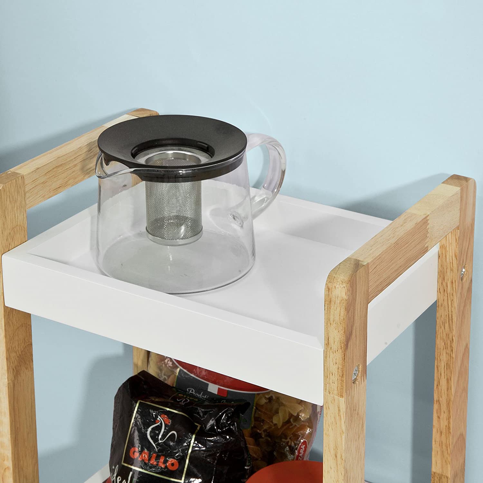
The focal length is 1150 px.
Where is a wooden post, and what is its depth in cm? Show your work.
Pixel: (345, 372)
Edge pixels: (341, 482), (348, 260)
Size in the image = √((348 − 341)² + (482 − 260)²) = 222 px
True size ≈ 17.3 cm
Distance from the camera = focal length × true size ÷ size in the image = 1150 × 17.3 ÷ 222 = 89.6 cm
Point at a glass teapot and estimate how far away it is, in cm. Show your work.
Pixel: (179, 202)
Edge pixels: (116, 278), (239, 130)
Size in the image = √((239 − 116)² + (278 − 130)²) = 192 px
True size ≈ 17.6 cm
Distance from the camera = focal length × true size ÷ size in the image = 1150 × 17.6 ÷ 192 = 105.4 cm
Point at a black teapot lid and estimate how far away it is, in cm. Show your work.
Pixel: (174, 137)
Edge pixels: (97, 142), (245, 147)
Size in the image = √((245 − 97)² + (147 − 142)²) = 148 px
True size ≈ 13.3 cm
Distance from the camera = focal length × true size ÷ size in the image = 1150 × 13.3 ÷ 148 = 103.3 cm
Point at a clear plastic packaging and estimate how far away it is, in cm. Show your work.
Pixel: (262, 416)
Edge pixels: (149, 355), (310, 444)
Size in the image = √((310 − 149)² + (444 − 355)²) = 184 px
True size ≈ 18.5 cm
Distance from the camera = focal length × true size ÷ size in the image = 1150 × 18.5 ÷ 184 = 115.6 cm
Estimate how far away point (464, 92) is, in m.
1.04
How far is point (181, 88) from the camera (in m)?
1.19
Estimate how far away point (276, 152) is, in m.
1.09
